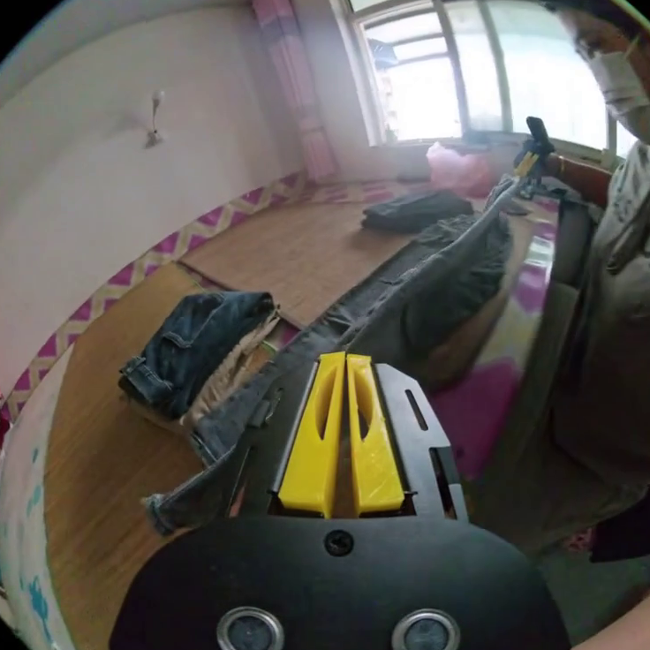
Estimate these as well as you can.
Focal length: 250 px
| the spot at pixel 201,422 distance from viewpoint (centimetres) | 44.0 |
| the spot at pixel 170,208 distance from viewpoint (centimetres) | 180.2 |
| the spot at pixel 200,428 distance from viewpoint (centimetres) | 43.2 |
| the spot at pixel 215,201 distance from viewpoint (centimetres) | 202.7 |
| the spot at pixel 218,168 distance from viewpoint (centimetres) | 192.6 |
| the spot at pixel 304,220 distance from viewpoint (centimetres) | 152.3 |
